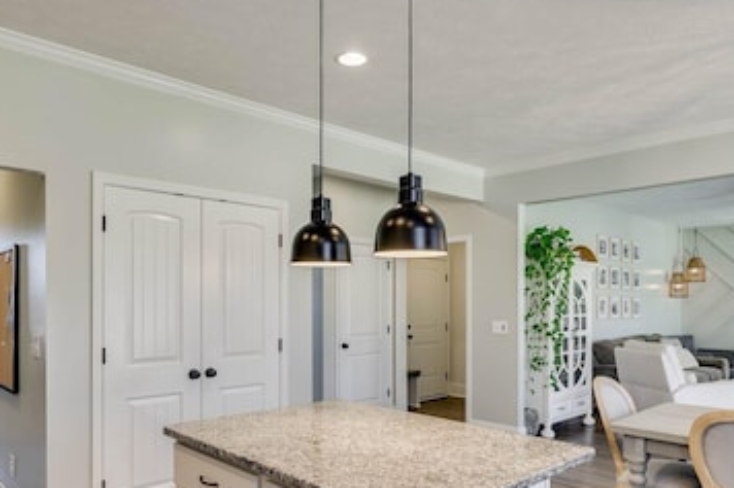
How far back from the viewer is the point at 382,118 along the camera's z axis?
4297 millimetres

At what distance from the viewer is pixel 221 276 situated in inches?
146

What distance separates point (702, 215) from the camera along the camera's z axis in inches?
340

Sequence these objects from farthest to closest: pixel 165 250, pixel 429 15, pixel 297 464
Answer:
pixel 165 250, pixel 429 15, pixel 297 464

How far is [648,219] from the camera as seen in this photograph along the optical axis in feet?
29.9

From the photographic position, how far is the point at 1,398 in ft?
12.2

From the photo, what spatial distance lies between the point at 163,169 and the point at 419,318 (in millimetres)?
5276

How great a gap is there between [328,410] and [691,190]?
5.75 meters

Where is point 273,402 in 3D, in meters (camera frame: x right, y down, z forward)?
(-0.67, 1.13, 3.91)

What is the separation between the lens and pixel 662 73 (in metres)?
3.53

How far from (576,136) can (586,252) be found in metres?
2.64

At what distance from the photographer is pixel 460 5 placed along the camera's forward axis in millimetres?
2729

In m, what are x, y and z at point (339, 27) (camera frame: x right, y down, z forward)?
(-0.14, -1.04, 2.93)

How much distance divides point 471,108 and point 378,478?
3.08m

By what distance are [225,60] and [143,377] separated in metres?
1.89

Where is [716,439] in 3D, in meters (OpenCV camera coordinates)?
(1.57, 0.89, 2.53)

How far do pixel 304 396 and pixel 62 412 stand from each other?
168 cm

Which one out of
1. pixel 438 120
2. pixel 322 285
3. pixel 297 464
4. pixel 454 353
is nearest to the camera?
pixel 297 464

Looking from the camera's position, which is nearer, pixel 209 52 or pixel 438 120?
pixel 209 52

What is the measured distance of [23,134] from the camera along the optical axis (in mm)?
2982

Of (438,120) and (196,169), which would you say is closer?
(196,169)

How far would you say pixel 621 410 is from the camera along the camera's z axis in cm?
327

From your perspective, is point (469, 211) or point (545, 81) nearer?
point (545, 81)
